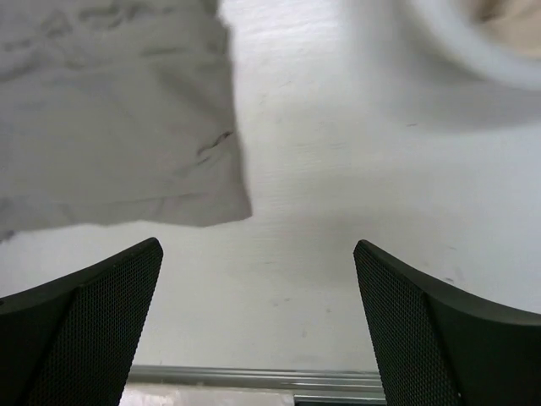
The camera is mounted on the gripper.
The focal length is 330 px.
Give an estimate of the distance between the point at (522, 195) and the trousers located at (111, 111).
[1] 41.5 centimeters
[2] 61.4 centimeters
1
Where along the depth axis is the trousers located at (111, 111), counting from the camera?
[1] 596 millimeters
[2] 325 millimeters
2
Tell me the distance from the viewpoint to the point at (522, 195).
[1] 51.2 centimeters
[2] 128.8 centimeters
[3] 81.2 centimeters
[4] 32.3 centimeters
4
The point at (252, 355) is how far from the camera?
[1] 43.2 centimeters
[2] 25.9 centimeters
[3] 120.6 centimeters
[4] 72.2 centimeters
1
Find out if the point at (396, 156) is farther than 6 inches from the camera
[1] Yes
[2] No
1
